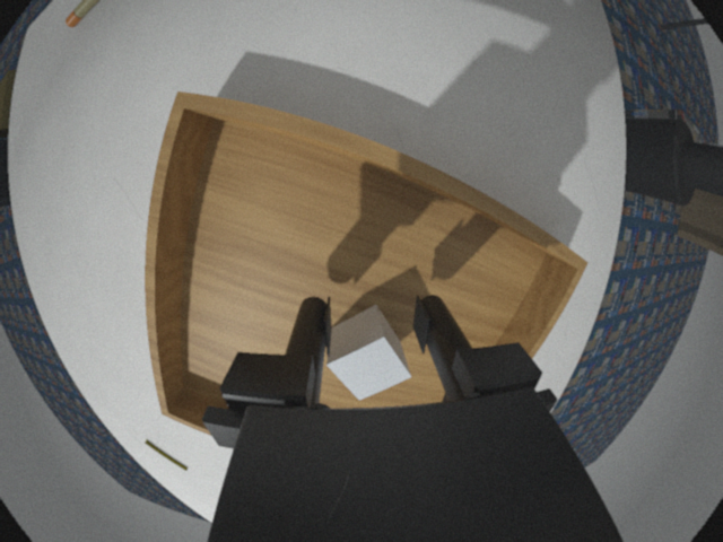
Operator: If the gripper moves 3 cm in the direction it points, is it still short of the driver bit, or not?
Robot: no
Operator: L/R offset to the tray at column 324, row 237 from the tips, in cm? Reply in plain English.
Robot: Roughly 2.2 cm to the left.
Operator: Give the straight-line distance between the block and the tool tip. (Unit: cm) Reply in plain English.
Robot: It's 1.9 cm.
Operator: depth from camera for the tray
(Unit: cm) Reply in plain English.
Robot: Close to 12.6 cm.
